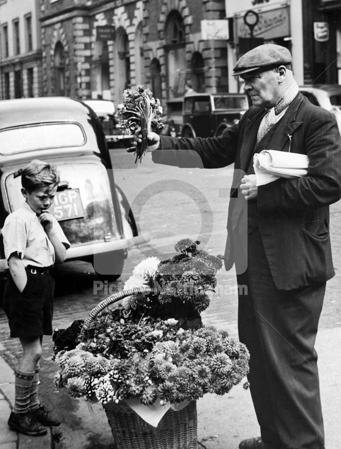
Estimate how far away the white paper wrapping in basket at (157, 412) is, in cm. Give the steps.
Edges: (125, 402), (189, 404)
Actual size ≈ 28.1 cm
Apparent size = sqrt((189 - 125)^2 + (404 - 402)^2) = 64 px
Focal length ≈ 650 px
Distance from the camera = focal length * actual size / apparent size = 650 * 28.1 / 64 = 285.4 cm
